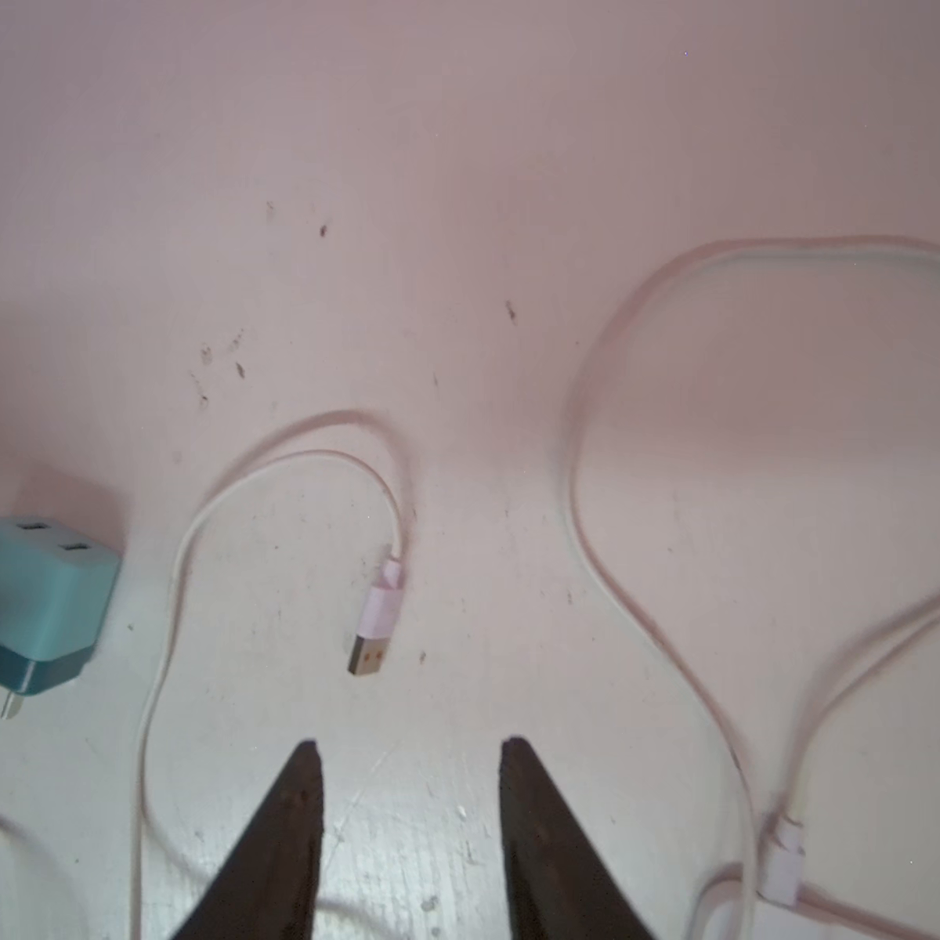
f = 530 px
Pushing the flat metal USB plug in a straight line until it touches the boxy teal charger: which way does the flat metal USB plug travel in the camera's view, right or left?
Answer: Left
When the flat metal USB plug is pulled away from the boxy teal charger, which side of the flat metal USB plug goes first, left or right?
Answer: Right
